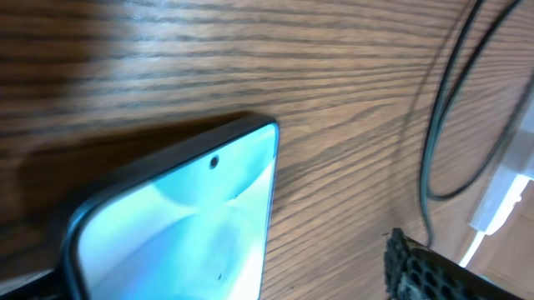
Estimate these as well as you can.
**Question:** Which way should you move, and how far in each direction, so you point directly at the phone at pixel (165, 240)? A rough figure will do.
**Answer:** Left by 3 cm; up by 1 cm

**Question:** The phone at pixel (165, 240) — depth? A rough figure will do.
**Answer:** ~8 cm

